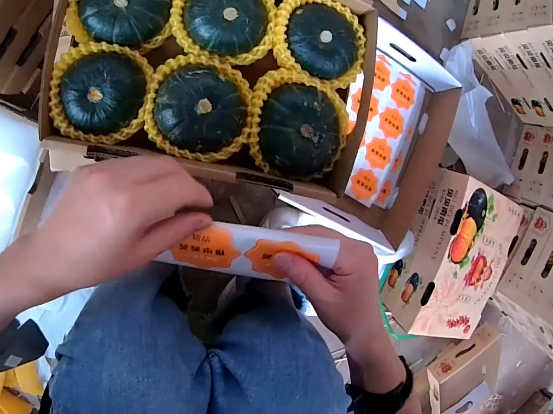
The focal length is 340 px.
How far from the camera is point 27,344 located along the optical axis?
8.50 inches

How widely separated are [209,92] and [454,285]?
56.3 centimetres

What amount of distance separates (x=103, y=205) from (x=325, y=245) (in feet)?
0.51

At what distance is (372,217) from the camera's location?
0.68 metres

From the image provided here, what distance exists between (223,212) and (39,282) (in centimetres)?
43.9

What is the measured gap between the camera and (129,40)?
0.27m

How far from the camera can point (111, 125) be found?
28.3 centimetres

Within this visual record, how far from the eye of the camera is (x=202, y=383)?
0.22 m

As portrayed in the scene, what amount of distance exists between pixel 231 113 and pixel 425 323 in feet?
1.76

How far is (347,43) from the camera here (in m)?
0.31

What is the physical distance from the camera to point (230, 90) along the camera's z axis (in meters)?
0.30

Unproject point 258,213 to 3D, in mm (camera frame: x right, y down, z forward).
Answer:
(-32, 11, 609)

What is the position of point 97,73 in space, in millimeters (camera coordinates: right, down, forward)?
(-154, -126, 257)

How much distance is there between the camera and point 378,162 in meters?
0.63

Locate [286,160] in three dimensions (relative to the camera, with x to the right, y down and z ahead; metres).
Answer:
(0.010, -0.046, 0.332)

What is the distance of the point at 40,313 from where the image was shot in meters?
0.54
